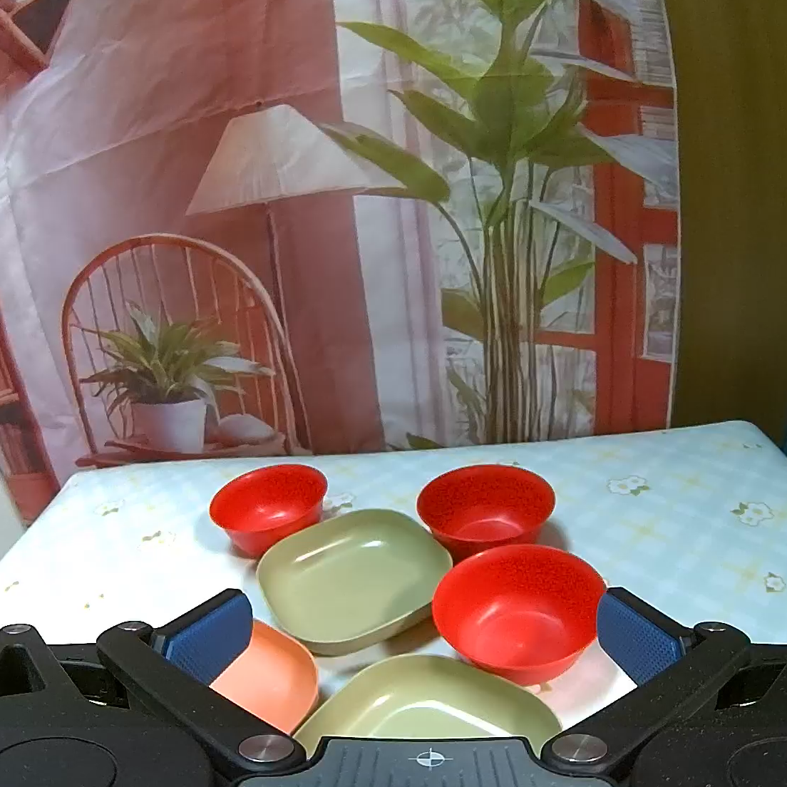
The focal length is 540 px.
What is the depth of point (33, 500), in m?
0.88
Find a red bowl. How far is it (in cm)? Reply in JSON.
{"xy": [276, 501], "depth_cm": 53.9}
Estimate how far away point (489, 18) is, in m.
0.45
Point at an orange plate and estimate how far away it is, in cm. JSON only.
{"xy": [272, 681], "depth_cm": 35.2}
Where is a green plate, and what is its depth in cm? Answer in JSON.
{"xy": [407, 693], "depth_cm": 32.7}
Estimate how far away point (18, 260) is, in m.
0.64
